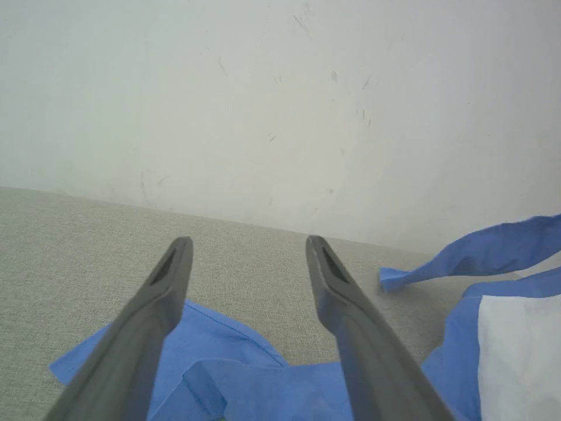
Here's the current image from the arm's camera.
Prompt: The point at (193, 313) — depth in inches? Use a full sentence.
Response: The distance from the camera to the point at (193, 313) is 9.9 inches.

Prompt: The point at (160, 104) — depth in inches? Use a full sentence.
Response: The distance from the camera to the point at (160, 104) is 19.9 inches.

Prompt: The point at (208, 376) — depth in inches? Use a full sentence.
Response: The distance from the camera to the point at (208, 376) is 7.1 inches.

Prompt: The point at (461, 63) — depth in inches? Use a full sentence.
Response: The distance from the camera to the point at (461, 63) is 22.0 inches.

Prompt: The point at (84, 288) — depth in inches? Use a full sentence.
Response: The distance from the camera to the point at (84, 288) is 10.0 inches.

